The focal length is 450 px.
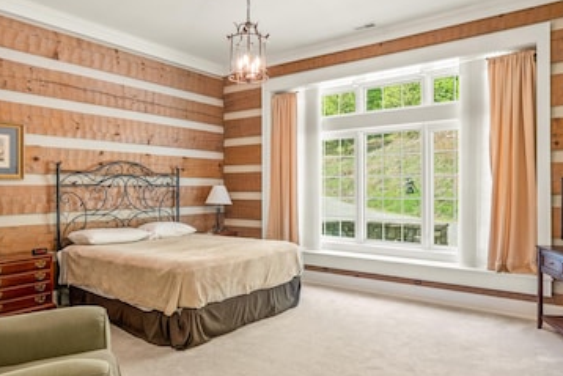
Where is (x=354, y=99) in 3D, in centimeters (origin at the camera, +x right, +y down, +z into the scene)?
(93, -110, 564)

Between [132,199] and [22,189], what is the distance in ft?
4.00

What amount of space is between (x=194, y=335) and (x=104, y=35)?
3450 mm

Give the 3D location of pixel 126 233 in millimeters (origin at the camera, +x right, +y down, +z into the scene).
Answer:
(-1597, 476, 4820)

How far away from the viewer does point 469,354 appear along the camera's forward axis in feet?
10.9

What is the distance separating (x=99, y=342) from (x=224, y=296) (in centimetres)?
153

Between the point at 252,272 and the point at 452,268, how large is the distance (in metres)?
2.07

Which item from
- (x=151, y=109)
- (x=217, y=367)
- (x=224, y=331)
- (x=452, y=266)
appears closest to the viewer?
(x=217, y=367)

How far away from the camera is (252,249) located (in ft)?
14.3

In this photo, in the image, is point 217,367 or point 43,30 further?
point 43,30

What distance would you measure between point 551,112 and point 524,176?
24.5 inches

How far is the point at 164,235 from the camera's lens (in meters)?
5.15

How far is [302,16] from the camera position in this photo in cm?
473

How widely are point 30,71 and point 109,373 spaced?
152 inches

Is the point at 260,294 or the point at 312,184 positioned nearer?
the point at 260,294

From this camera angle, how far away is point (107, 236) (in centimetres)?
464

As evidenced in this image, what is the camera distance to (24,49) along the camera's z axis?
4565mm

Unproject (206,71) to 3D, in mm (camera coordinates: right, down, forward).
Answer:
(-1016, -1605, 6343)

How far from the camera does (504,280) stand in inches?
166

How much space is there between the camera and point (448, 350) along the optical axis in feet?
11.2

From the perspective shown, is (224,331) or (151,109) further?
(151,109)

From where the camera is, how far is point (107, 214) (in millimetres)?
5245

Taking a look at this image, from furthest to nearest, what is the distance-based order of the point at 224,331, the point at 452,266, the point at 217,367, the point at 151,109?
the point at 151,109, the point at 452,266, the point at 224,331, the point at 217,367
